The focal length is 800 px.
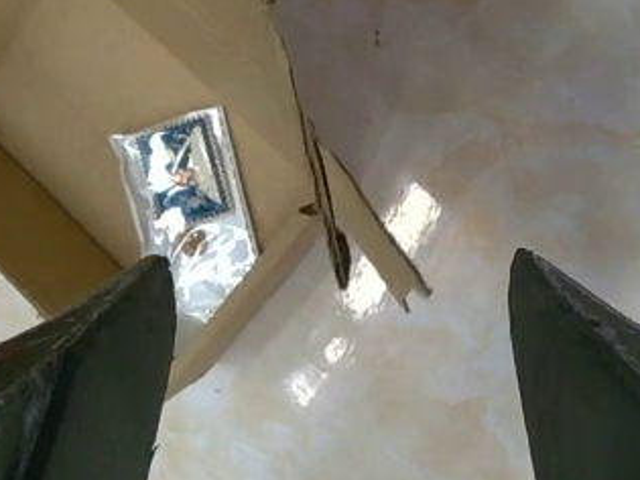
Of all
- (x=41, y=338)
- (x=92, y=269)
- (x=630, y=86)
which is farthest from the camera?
(x=92, y=269)

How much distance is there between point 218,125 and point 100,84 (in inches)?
2.24

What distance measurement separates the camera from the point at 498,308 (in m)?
0.28

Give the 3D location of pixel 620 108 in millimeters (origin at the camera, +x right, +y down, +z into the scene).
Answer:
(99, -43, 255)

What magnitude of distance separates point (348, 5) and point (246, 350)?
13.7cm

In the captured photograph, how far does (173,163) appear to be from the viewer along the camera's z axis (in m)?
0.31

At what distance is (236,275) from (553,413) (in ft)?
0.66

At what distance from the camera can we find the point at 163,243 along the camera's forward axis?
1.052 ft

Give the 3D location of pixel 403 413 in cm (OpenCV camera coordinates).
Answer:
(3.1, 6.3, 29.5)

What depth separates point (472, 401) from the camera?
0.28m

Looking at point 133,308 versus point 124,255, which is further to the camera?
point 124,255

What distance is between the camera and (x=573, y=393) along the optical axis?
4.29 inches

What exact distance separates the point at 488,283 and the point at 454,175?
0.04 meters

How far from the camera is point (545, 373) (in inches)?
4.89

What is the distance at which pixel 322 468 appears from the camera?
1.016 feet

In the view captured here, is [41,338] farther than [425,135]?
No

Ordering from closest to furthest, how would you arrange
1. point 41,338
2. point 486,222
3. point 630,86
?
point 41,338 → point 630,86 → point 486,222

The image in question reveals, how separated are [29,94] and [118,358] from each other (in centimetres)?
25.3

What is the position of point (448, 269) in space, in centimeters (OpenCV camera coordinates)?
(4.6, 1.0, 28.3)

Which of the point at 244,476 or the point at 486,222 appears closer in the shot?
the point at 486,222

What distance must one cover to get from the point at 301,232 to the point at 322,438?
0.302ft

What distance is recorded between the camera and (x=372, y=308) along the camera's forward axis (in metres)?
0.29

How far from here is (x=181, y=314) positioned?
1.054 feet
